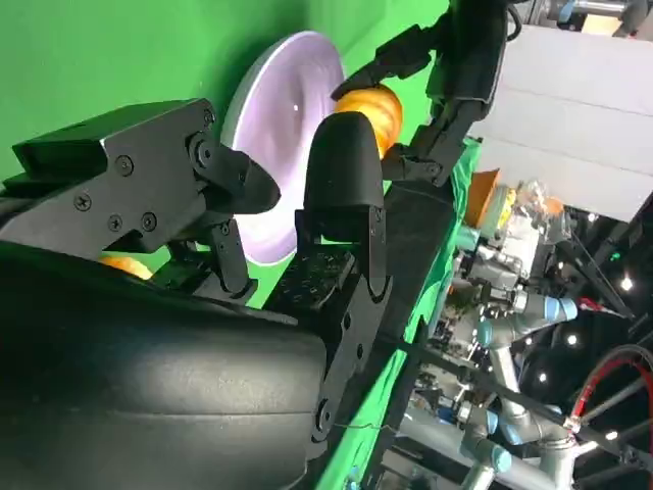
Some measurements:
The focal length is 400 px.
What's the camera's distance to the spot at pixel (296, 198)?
Approximately 37.3 cm.

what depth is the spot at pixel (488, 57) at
I'd say 27.9 cm.

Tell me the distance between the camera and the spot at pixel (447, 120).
I'd say 29.8 cm.

